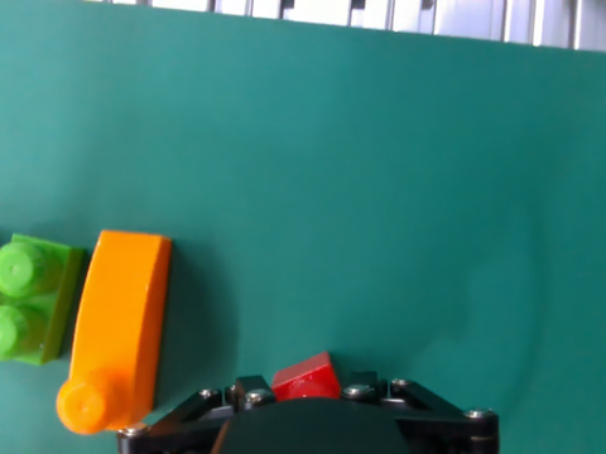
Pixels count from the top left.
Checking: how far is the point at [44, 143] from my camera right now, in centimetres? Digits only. 32.0
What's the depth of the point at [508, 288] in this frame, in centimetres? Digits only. 31.0
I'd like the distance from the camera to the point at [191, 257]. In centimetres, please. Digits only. 31.4
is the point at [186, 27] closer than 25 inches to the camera Yes
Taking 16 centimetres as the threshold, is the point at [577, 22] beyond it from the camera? Yes
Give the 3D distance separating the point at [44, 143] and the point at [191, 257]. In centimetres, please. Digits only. 10.3
